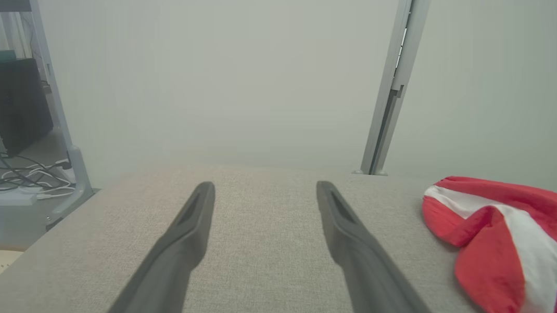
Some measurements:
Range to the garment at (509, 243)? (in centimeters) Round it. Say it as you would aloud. Twenty-three centimetres
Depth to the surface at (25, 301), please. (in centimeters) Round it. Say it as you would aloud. Twenty centimetres
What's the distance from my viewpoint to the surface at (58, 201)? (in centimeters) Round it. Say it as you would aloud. Ninety-five centimetres
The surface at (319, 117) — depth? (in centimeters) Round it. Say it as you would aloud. Seventy-five centimetres
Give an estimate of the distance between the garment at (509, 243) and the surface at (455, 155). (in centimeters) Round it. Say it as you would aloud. Sixty-four centimetres
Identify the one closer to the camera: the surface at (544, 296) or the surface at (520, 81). The surface at (544, 296)
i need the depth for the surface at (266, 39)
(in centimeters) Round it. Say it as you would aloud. Sixty-eight centimetres
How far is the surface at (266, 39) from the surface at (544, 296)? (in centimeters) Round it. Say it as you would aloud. Sixty-eight centimetres
